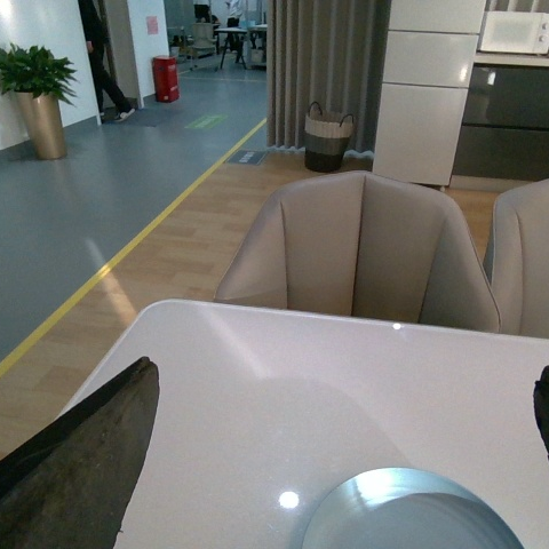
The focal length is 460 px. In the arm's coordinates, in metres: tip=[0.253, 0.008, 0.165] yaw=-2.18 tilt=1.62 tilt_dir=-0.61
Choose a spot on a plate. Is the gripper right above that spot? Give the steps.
Plate: pixel (413, 516)
Going straight down, the gripper lands: below the picture
Error right in the picture: about 0.110 m
Error up in the picture: about 0.205 m
Picture right, in the arm's axes = (cos(yaw), sin(yaw)) = (cos(-2.18), sin(-2.18)) = (-0.572, -0.820)
Picture up, in the arm's axes = (-sin(yaw), cos(yaw)) = (0.820, -0.572)
Move = error right * picture right + error up * picture up = 0.110 * (-0.572, -0.820) + 0.205 * (0.820, -0.572) = (0.105, -0.207) m
Target = tip + move = (0.253, 0.008) + (0.105, -0.207) = (0.358, -0.199) m
Length of the move = sqrt(0.105^2 + (-0.207)^2) = 0.232 m
Lined up (within 0.02 m)? 0.232 >= 0.02, so no
